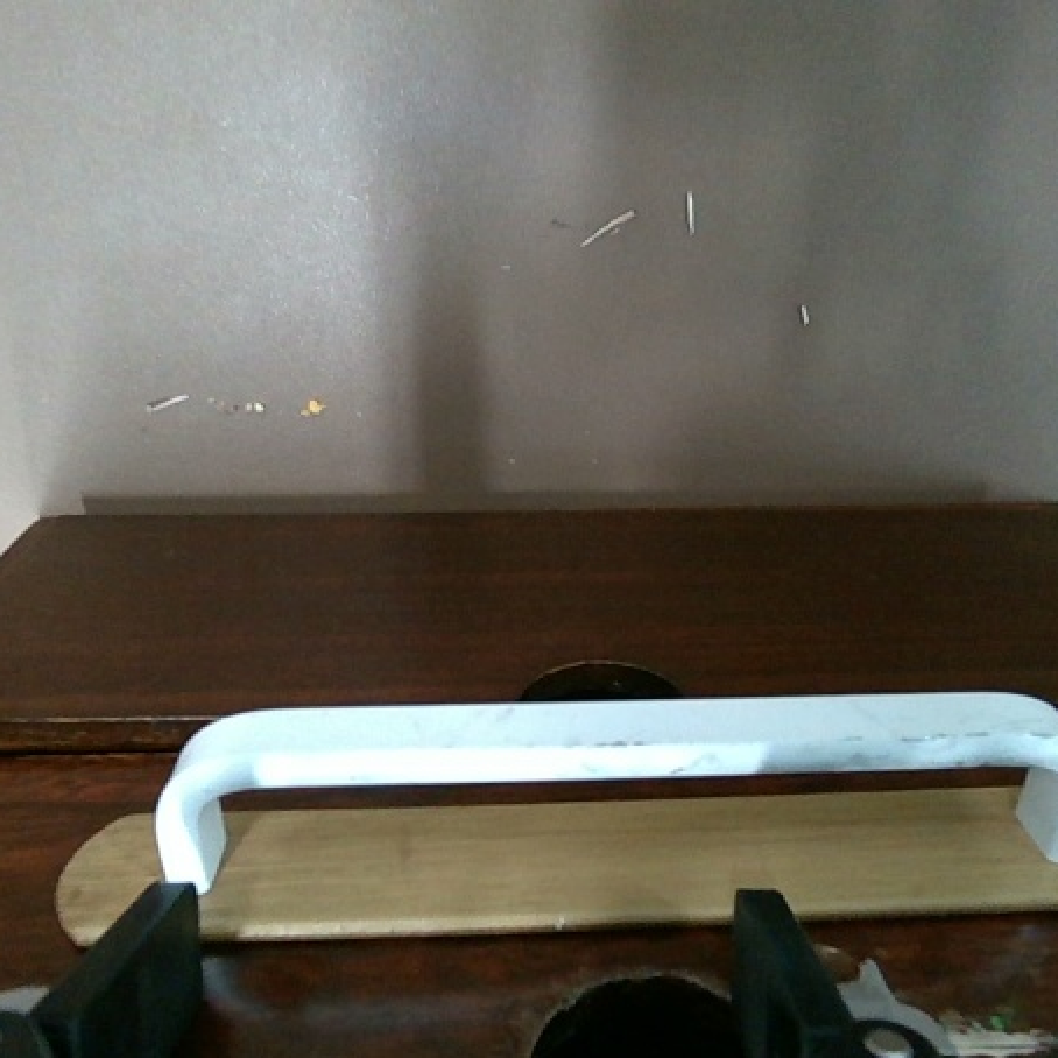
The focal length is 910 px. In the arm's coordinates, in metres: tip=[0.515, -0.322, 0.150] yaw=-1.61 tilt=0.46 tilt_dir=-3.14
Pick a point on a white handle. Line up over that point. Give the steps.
White handle: pixel (476, 744)
Spot straight below the gripper: (475, 549)
Gap right in the image ≈ 0.005 m
Gap up in the image ≈ 0.038 m (measured in the arm's xy plane; from this camera angle, the point appears below the landing spot)
Image right, in the arm's axes = (cos(yaw), sin(yaw)) = (cos(-1.61), sin(-1.61)) = (-0.039, -0.999)
Image up, in the arm's axes = (-sin(yaw), cos(yaw)) = (0.999, -0.039)
Move = gap right · image right + gap up · image up = 0.005 · (-0.039, -0.999) + 0.038 · (0.999, -0.039) = (0.038, -0.006) m
Target = tip + move = (0.515, -0.322) + (0.038, -0.006) = (0.553, -0.328) m
Length of the move = √(0.038² + (-0.006)²) = 0.038 m
Lined up before the move (within 0.02 m)? 0.038 ≥ 0.02, so no
